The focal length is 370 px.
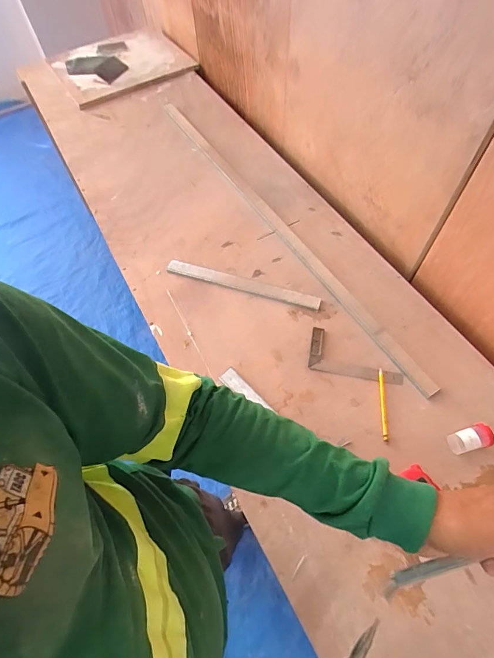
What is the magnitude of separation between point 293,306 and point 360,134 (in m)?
0.414

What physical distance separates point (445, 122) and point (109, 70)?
1266 millimetres

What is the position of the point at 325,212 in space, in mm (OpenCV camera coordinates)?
(214, -317, 995)

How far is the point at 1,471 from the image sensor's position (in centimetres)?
20.9

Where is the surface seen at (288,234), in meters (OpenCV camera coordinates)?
(0.108, -0.247, 0.954)

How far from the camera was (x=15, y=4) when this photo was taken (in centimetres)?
183.7

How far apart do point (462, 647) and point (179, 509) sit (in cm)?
49.5

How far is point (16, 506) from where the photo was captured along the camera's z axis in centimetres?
21.0

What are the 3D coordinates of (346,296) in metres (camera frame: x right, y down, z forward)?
(0.235, -0.077, 0.869)

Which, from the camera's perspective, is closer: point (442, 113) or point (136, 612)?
point (136, 612)

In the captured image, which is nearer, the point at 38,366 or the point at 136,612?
the point at 38,366

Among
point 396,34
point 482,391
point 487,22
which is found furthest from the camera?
point 482,391

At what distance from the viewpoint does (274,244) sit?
0.942 meters

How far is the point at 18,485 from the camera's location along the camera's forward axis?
0.707ft

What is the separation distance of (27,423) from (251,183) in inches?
38.10

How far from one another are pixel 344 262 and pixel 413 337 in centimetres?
24.0

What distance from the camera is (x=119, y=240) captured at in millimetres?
976

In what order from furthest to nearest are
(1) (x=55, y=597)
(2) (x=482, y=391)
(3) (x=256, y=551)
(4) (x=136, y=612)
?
(3) (x=256, y=551)
(2) (x=482, y=391)
(4) (x=136, y=612)
(1) (x=55, y=597)

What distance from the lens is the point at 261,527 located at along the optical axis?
661 mm

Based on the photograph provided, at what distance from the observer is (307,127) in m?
0.971

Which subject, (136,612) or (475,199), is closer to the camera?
(136,612)

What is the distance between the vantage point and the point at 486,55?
0.535 meters

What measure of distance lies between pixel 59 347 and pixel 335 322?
0.669 metres
